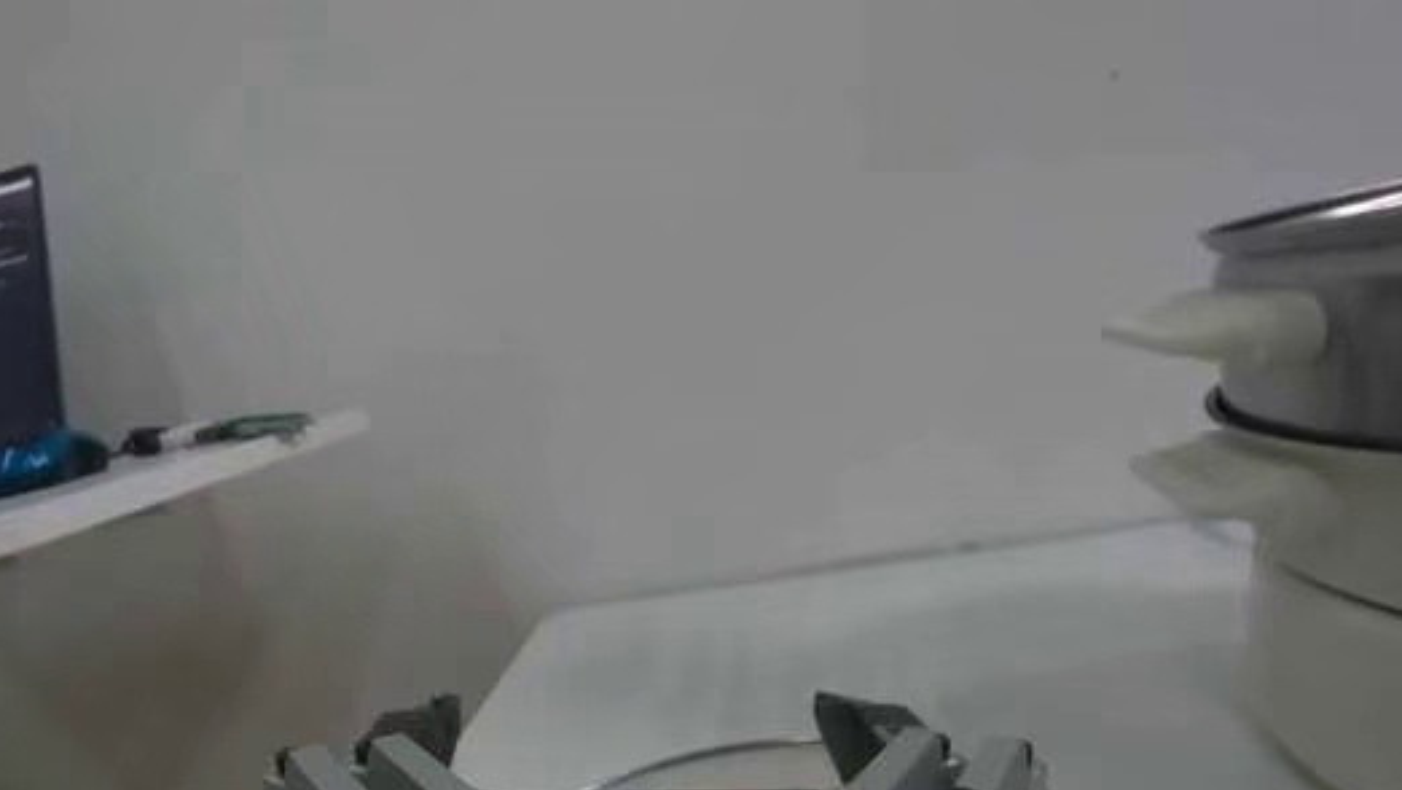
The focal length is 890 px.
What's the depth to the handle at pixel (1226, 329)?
30.2 cm
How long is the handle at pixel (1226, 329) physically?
7.6 cm
